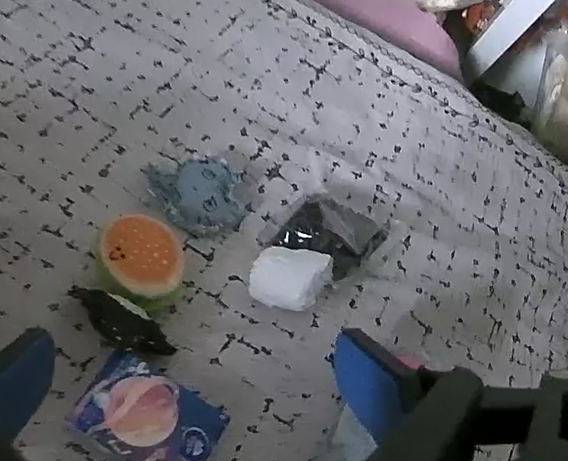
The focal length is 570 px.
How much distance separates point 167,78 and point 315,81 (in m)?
0.141

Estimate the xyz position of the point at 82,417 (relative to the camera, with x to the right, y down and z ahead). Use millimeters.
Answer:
(-95, 93, 256)

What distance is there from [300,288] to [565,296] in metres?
0.285

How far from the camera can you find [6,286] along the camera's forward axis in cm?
31.3

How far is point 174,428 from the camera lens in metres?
0.269

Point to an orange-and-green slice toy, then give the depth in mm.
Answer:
(140, 262), 319 mm

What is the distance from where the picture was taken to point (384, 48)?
1.958ft

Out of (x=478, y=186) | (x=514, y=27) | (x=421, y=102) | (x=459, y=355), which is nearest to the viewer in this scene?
(x=459, y=355)

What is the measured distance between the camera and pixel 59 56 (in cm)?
43.6

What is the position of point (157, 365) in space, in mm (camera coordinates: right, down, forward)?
(-69, 76, 307)

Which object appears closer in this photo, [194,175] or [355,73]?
[194,175]

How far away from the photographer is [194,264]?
0.365 metres

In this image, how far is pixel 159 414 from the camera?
0.269 metres

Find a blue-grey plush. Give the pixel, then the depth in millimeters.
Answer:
(199,193), 383 millimeters

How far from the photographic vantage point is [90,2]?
481 millimetres

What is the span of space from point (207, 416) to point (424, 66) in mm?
466

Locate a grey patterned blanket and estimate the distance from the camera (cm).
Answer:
[203, 60], 48.5 cm

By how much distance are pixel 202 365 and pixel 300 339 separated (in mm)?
63

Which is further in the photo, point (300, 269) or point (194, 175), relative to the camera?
point (194, 175)

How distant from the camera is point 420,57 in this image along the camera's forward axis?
65.8 cm
